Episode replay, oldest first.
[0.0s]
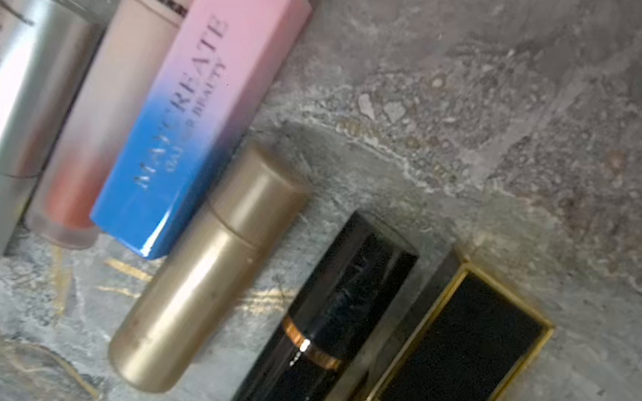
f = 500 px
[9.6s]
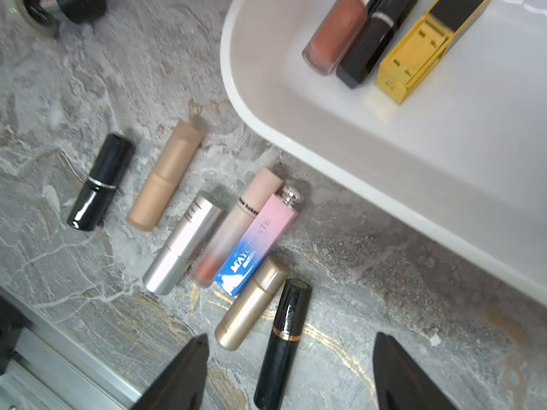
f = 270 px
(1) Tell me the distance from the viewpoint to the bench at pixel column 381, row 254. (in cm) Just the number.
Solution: 17.5
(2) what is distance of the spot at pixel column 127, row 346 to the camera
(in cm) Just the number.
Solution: 22.7
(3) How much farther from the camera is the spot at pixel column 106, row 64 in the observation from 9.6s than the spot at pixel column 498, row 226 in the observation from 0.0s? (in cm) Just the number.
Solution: 12.3
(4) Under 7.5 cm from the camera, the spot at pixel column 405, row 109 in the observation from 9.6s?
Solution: no
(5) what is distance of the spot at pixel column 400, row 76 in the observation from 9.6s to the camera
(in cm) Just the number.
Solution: 15.3
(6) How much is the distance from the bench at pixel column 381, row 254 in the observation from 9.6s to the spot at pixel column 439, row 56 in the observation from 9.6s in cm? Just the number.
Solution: 12.5
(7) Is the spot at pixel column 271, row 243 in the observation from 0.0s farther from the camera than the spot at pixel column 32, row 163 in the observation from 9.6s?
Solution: no
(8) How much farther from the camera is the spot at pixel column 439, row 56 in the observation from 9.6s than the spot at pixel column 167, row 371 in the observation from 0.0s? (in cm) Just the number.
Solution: 3.0
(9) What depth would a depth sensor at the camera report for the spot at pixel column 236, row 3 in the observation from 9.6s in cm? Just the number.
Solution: 13.9
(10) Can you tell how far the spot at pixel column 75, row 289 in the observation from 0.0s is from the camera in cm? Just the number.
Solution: 15.0
